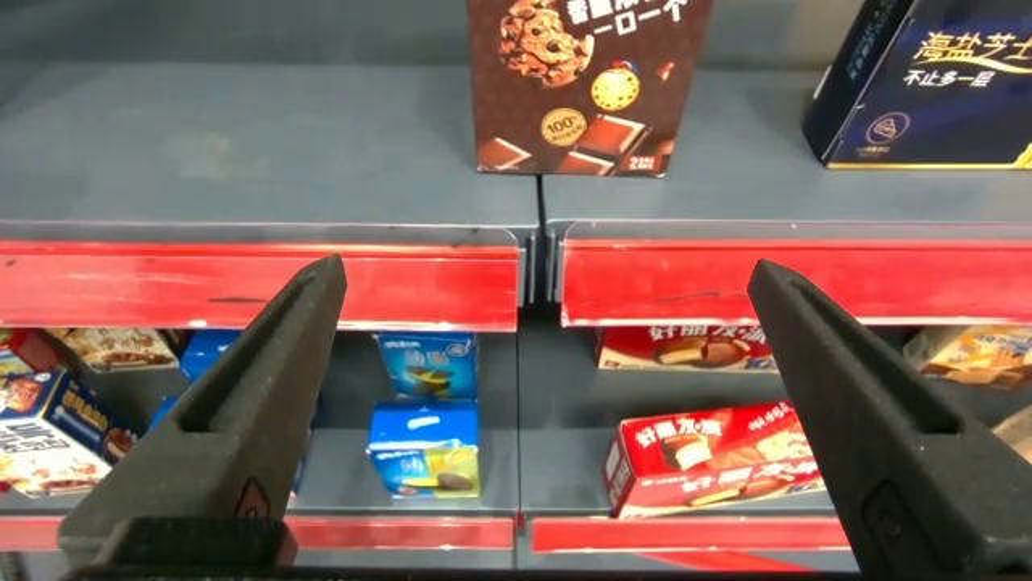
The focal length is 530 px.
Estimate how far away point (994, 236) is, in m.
0.229
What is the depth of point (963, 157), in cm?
24.7
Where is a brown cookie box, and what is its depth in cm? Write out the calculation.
Location: (582, 62)
Opposite edges: (473, 87), (689, 87)
Size in the image = 689 - 473 = 216 px
Real size ~ 9.0 cm
Distance from the camera = focal length * real size / size in the image = 530 * 9.0 / 216 = 22.1 cm
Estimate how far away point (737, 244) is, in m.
0.230
